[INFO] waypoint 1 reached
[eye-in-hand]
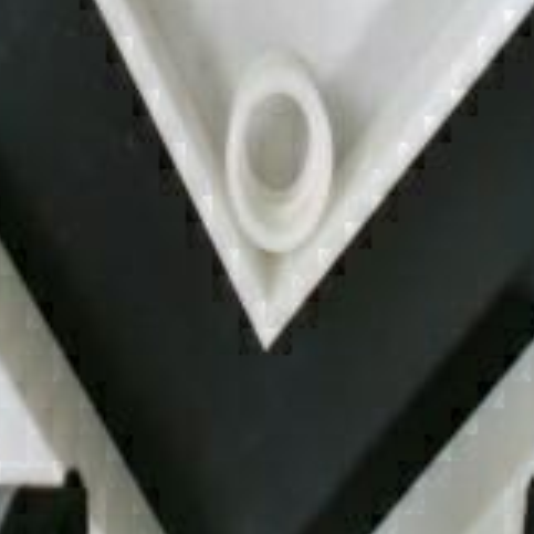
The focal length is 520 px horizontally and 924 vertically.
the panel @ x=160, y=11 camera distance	17.5 centimetres.
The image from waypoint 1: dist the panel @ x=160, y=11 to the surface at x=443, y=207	10.8 centimetres.
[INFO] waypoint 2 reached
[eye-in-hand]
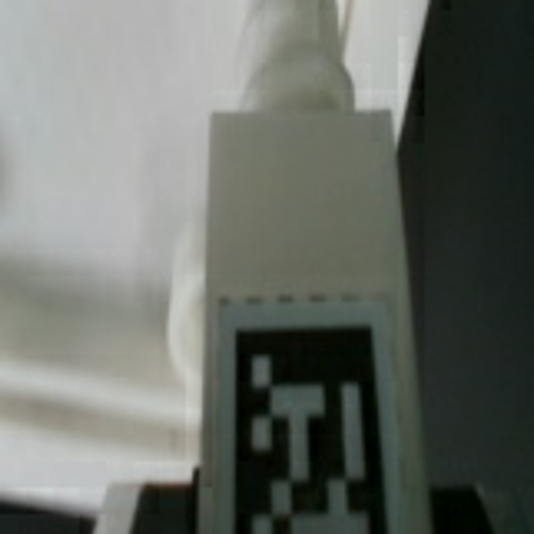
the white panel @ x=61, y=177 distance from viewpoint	19.2 centimetres.
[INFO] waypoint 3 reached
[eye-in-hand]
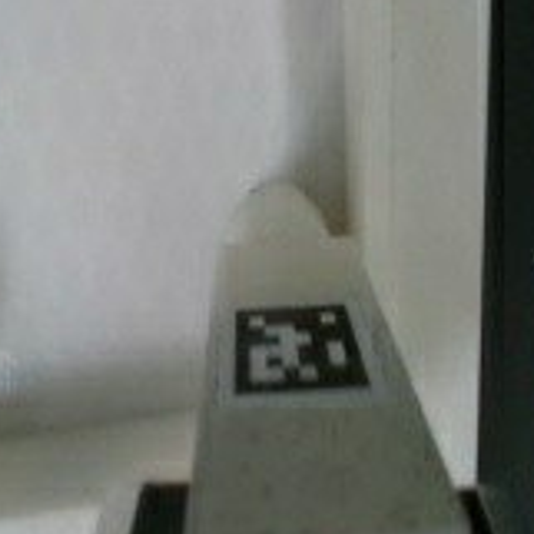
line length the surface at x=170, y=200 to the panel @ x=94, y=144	2.2 centimetres.
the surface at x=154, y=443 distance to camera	14.5 centimetres.
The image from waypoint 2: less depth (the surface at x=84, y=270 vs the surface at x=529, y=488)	The surface at x=84, y=270.
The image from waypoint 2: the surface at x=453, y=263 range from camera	21.1 centimetres.
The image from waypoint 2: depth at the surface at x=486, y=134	19.6 centimetres.
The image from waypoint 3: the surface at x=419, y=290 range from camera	12.2 centimetres.
